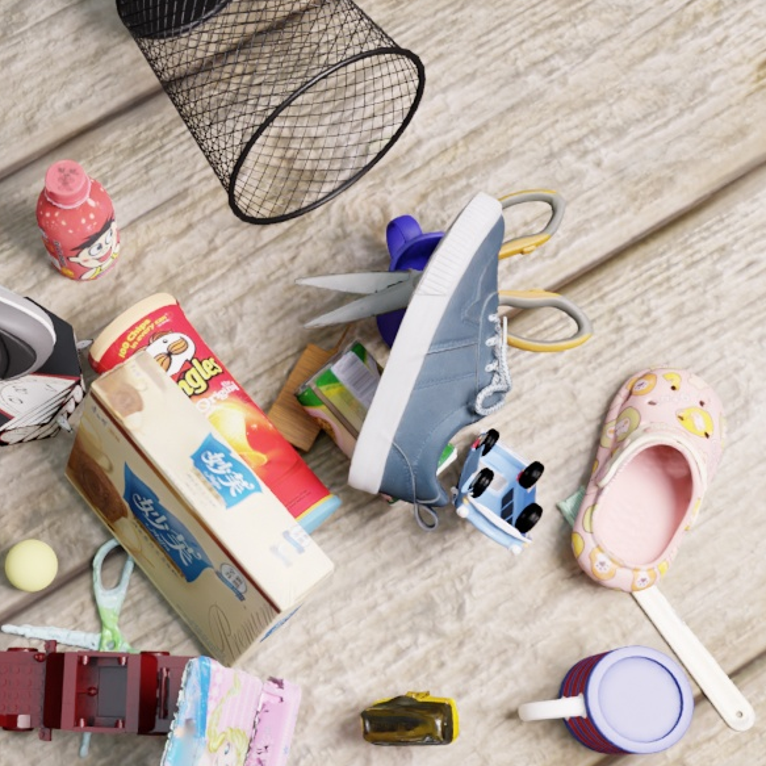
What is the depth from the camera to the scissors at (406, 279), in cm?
91.4
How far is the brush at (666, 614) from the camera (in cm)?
93.3
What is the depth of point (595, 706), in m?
0.84
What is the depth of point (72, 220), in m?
0.92
